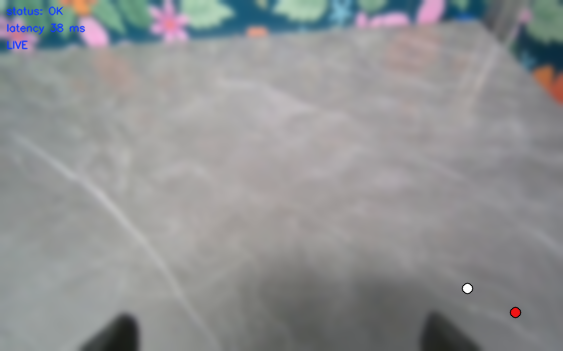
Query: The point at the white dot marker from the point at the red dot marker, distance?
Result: 0.024 m.
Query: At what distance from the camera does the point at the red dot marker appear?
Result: 0.166 m.
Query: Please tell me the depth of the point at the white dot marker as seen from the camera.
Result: 0.175 m.
